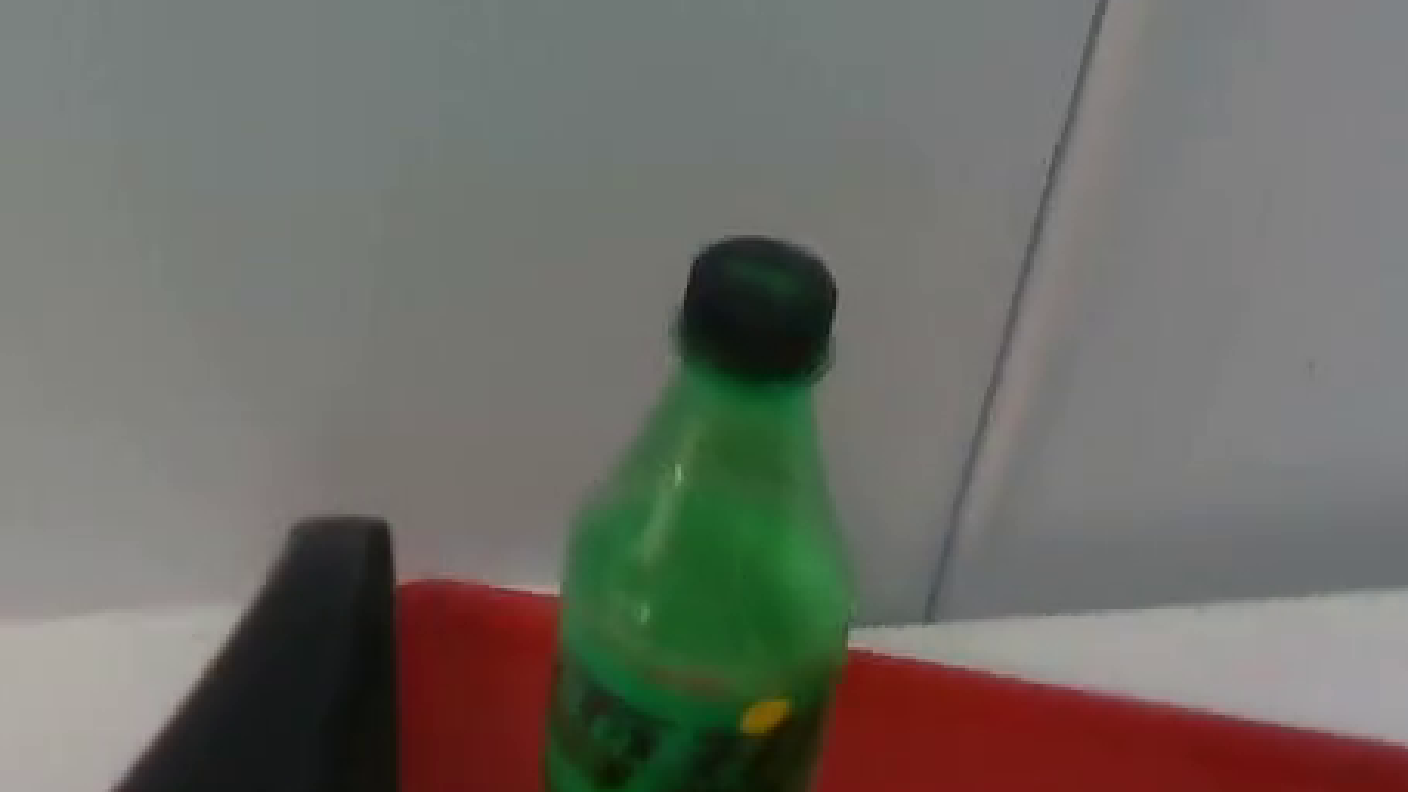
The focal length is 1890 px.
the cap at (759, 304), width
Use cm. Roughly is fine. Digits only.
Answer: 3
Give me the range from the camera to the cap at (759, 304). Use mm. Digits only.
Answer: 359
